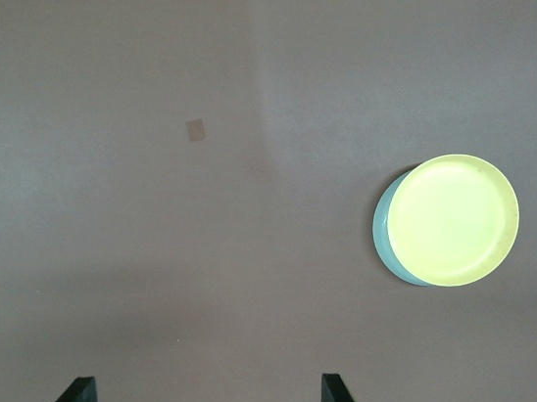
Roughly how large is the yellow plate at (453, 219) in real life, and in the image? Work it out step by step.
Actual span ≈ 17.8 cm
Edges: (412, 274), (493, 167)
Apparent span = √((493 - 412)² + (274 - 167)²) = 134 px
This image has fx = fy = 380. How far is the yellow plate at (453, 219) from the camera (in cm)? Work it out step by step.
Distance from the camera = focal length · actual span / apparent span = 380 · 17.8 / 134 = 50.5 cm
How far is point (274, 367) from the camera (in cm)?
58.9
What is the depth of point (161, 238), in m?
0.57
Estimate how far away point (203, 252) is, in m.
0.57
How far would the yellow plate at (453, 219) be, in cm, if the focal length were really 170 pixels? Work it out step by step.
Distance from the camera = focal length · actual span / apparent span = 170 · 17.8 / 134 = 22.6 cm
